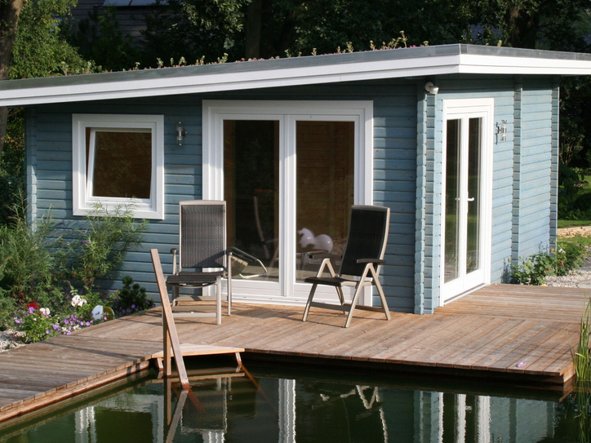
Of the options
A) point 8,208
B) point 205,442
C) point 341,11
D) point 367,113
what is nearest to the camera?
point 205,442

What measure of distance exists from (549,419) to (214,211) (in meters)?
3.74

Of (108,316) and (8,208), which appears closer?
(108,316)

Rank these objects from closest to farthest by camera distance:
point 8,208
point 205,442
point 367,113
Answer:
point 205,442, point 367,113, point 8,208

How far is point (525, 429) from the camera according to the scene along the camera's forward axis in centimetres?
616

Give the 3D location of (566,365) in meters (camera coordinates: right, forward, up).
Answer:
(1.96, 6.82, -1.04)

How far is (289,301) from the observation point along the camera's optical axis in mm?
8996

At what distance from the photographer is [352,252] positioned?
8393mm

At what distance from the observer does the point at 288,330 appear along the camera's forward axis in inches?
318

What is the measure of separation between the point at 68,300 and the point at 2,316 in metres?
1.37

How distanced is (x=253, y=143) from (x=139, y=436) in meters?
3.59

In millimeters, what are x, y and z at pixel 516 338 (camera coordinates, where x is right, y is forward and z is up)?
(1799, 7684, -950)

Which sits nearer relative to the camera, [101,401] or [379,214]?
[101,401]

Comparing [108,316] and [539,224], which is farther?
[539,224]

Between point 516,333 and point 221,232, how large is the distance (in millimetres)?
2812

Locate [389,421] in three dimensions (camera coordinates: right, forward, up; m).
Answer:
(0.63, 6.35, -1.34)

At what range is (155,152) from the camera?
9216 millimetres

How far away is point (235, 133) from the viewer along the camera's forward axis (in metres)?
8.98

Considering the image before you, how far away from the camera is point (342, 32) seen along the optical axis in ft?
61.3

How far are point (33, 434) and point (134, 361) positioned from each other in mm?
1267

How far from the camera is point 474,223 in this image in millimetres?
9388

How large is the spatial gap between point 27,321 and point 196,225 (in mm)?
1713

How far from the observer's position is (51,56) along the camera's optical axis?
20182mm
